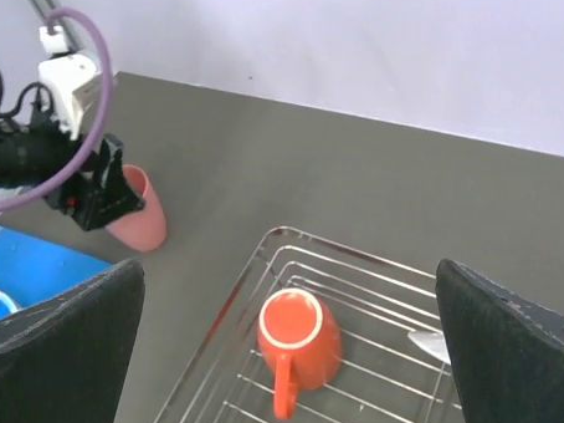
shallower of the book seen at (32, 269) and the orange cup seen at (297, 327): the orange cup
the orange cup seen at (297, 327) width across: 3.0 inches
